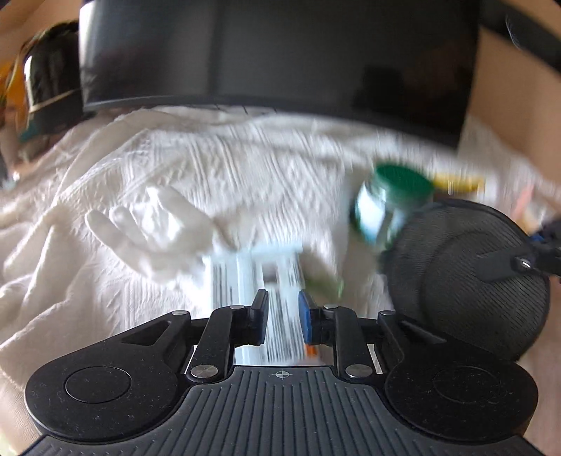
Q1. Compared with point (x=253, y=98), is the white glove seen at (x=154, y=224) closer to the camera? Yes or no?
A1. yes

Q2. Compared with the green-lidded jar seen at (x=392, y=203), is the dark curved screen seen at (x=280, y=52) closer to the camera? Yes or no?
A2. no

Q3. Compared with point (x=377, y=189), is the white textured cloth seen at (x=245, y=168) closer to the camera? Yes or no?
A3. no

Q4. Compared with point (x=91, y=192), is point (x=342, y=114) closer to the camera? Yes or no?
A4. no

